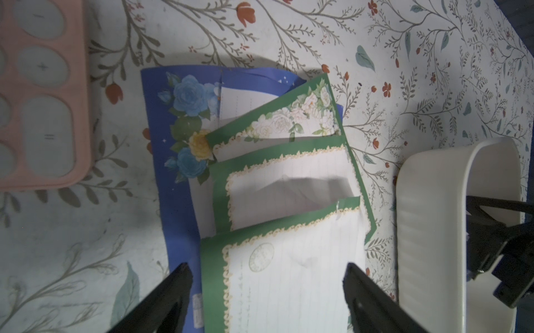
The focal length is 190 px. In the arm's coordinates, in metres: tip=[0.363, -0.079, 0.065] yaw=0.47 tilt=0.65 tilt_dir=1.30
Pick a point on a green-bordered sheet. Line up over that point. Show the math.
Green-bordered sheet: at (297, 117)
Where the gripper would land: (249, 252)
Gap right in the image ≈ 0.043 m
Gap up in the image ≈ 0.085 m
Image right, in the arm's axes = (cos(yaw), sin(yaw)) = (cos(0.47), sin(0.47)) = (0.892, 0.453)
Image up, in the arm's axes = (-sin(yaw), cos(yaw)) = (-0.453, 0.892)
Move = gap right × image right + gap up × image up = 0.043 × (0.892, 0.453) + 0.085 × (-0.453, 0.892) = (0.000, 0.095) m
Goal = tip + move = (0.363, -0.079) + (0.000, 0.095) = (0.363, 0.016) m
Distance to move = √(0.000² + 0.095²) = 0.095 m
Lined up already (within 0.02 m)? 0.095 ≥ 0.02, so no
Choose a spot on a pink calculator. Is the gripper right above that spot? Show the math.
Pink calculator: at (45, 128)
Where the gripper would land: (249, 252)
Gap right in the image ≈ -0.095 m
Gap up in the image ≈ 0.067 m
Image right, in the arm's axes = (cos(yaw), sin(yaw)) = (cos(0.47), sin(0.47)) = (0.892, 0.453)
Image up, in the arm's axes = (-sin(yaw), cos(yaw)) = (-0.453, 0.892)
Move = gap right × image right + gap up × image up = -0.095 × (0.892, 0.453) + 0.067 × (-0.453, 0.892) = (-0.115, 0.017) m
Goal = tip + move = (0.363, -0.079) + (-0.115, 0.017) = (0.248, -0.062) m
Distance to move = √((-0.115)² + 0.017²) = 0.116 m
Lined up (within 0.02 m)? 0.116 ≥ 0.02, so no
